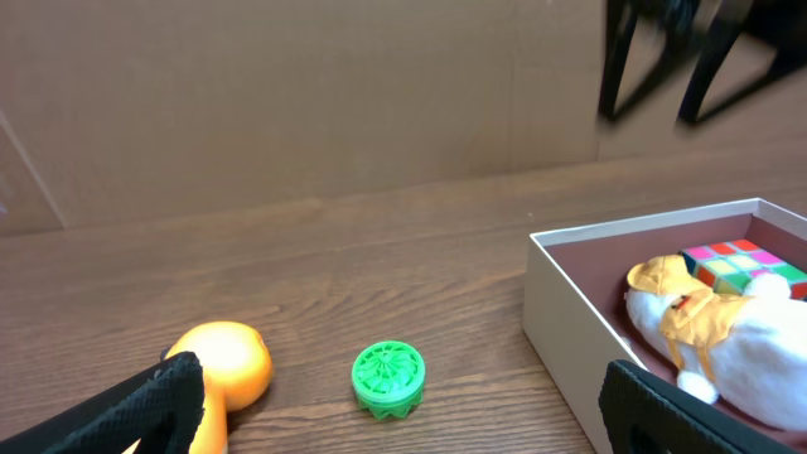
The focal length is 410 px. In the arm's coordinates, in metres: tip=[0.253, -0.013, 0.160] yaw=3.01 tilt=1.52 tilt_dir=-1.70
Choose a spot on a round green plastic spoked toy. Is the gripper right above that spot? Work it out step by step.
Round green plastic spoked toy: at (387, 366)
Where the gripper would land: below the image
Error right in the image ≈ -0.022 m
Error up in the image ≈ 0.137 m
Image right, in the arm's axes = (cos(yaw), sin(yaw)) = (cos(3.01), sin(3.01)) = (-0.991, 0.131)
Image up, in the arm's axes = (-sin(yaw), cos(yaw)) = (-0.131, -0.991)
Move = error right * image right + error up * image up = -0.022 * (-0.991, 0.131) + 0.137 * (-0.131, -0.991) = (0.004, -0.139) m
New position = tip + move = (0.253, -0.013) + (0.004, -0.139) = (0.257, -0.152) m
Length of the move = sqrt(0.004^2 + (-0.139)^2) = 0.139 m
Lined up (within 0.02 m)? 0.139 >= 0.02, so no
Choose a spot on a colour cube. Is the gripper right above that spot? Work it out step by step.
Colour cube: at (724, 264)
Where the gripper would land: below the image
Error right in the image ≈ 0.230 m
Error up in the image ≈ 0.185 m
Image right, in the arm's axes = (cos(yaw), sin(yaw)) = (cos(3.01), sin(3.01)) = (-0.991, 0.131)
Image up, in the arm's axes = (-sin(yaw), cos(yaw)) = (-0.131, -0.991)
Move = error right * image right + error up * image up = 0.230 * (-0.991, 0.131) + 0.185 * (-0.131, -0.991) = (-0.252, -0.153) m
New position = tip + move = (0.253, -0.013) + (-0.252, -0.153) = (0.001, -0.166) m
Length of the move = sqrt((-0.252)^2 + (-0.153)^2) = 0.295 m
Lined up (within 0.02 m)? 0.295 >= 0.02, so no
